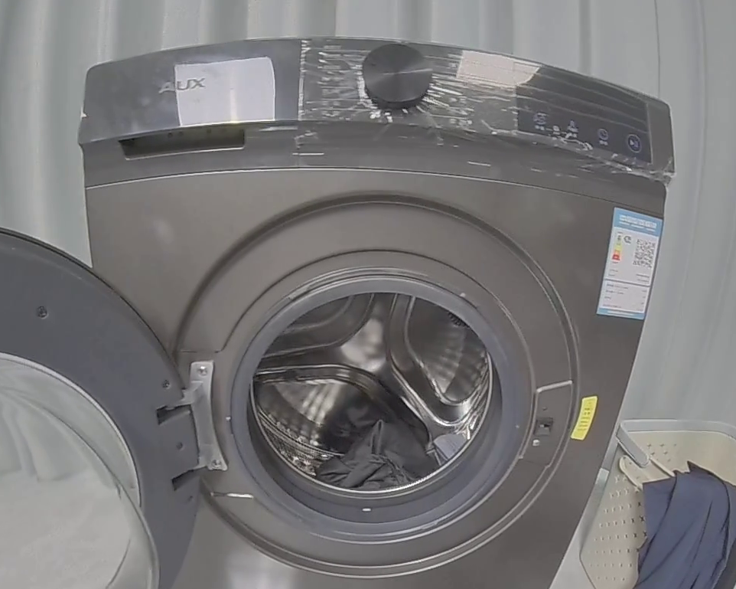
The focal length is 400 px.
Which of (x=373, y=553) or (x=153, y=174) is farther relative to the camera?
(x=373, y=553)

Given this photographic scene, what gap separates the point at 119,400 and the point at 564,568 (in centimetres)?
91.8

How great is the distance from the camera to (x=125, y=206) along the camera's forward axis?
34.9 centimetres

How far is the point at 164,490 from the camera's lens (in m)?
0.32

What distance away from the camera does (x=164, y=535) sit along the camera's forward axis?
1.043ft

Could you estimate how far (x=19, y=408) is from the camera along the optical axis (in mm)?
218

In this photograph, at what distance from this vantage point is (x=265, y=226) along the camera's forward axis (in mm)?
363

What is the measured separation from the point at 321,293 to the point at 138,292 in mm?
182

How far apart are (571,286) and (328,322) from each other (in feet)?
1.30

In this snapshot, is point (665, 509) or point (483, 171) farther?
point (665, 509)

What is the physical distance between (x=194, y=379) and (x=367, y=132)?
29.0cm

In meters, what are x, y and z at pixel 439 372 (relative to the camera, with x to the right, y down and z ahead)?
(0.131, 0.138, 0.711)

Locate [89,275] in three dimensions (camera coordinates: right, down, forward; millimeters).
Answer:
(-216, -26, 277)

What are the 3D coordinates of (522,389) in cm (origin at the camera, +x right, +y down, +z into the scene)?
(16.8, 9.5, 40.6)

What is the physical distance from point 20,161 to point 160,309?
81.3cm

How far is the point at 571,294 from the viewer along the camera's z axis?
15.20 inches

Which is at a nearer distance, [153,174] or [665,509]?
[153,174]

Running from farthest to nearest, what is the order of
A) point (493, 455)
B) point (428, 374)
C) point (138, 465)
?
point (428, 374), point (493, 455), point (138, 465)

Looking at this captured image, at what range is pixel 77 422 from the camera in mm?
257

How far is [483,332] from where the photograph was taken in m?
0.39

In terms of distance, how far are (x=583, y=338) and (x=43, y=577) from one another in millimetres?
569

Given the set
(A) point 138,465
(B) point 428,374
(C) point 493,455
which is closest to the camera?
(A) point 138,465

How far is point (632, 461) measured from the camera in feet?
1.99
